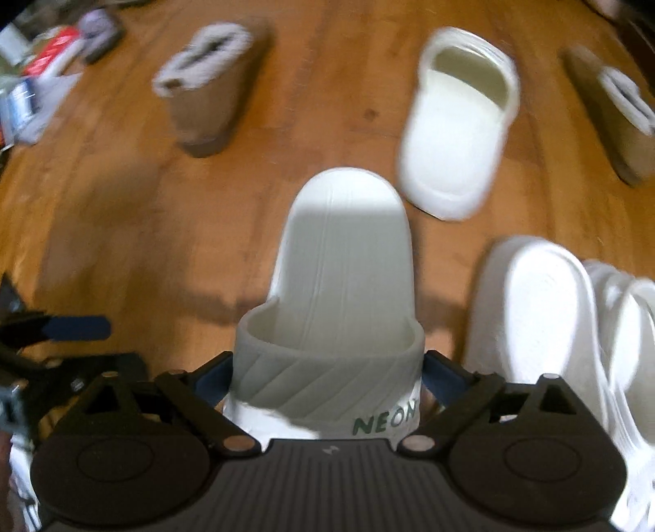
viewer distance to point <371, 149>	10 inches
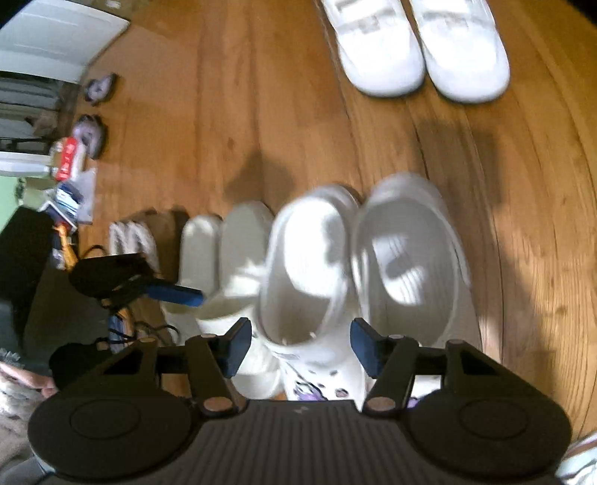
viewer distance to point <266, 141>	15 inches
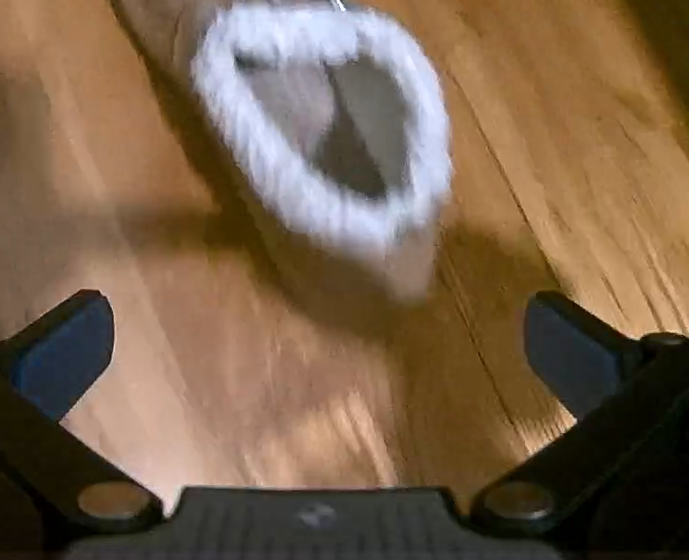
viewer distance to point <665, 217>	17 inches
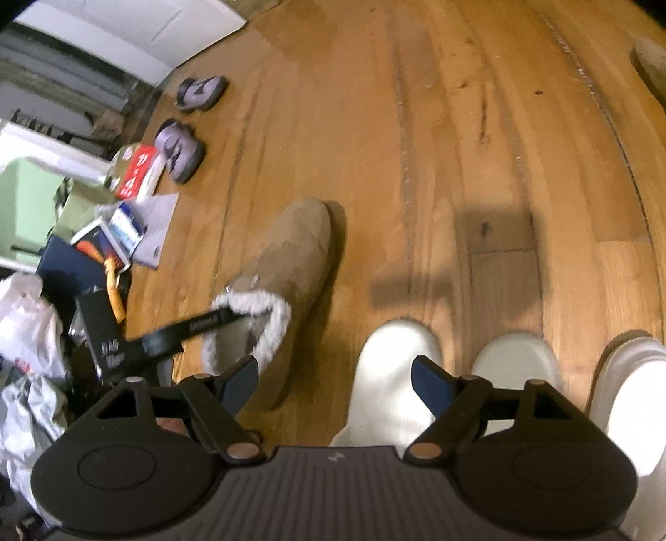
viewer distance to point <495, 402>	3 inches
